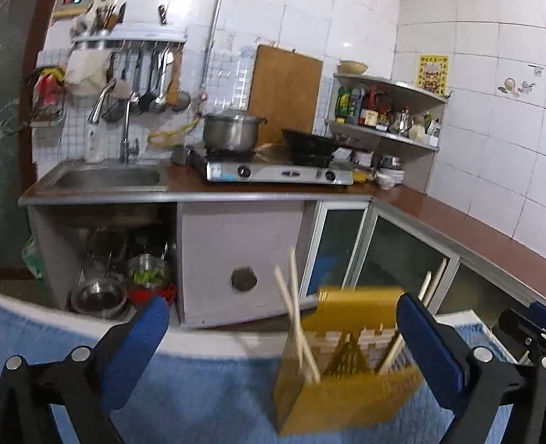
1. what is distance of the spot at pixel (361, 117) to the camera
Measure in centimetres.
154.7
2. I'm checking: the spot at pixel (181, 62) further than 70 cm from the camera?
Yes.
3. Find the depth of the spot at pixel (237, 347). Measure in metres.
0.379
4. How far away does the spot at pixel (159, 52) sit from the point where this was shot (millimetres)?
1086
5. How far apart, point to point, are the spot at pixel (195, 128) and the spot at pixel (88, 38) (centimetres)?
77.2
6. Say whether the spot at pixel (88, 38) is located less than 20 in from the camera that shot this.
No.
